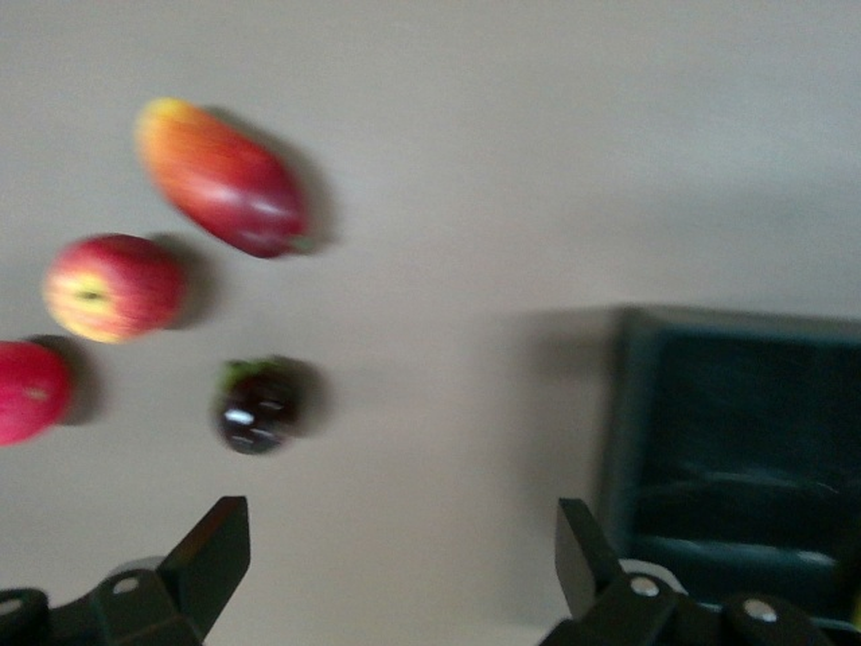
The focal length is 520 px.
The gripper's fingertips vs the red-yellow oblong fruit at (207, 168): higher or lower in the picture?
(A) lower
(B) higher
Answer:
A
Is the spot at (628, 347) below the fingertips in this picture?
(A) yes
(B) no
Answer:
B
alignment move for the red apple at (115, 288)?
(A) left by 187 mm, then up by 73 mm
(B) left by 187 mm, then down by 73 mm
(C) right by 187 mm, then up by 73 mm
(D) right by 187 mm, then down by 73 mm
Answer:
A
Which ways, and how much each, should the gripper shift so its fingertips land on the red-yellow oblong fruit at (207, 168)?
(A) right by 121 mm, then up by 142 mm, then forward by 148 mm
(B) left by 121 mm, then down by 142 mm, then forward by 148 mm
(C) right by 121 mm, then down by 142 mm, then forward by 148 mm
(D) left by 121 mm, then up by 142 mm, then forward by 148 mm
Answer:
D
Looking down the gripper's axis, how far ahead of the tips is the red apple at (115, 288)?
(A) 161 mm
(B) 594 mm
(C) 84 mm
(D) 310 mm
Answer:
A
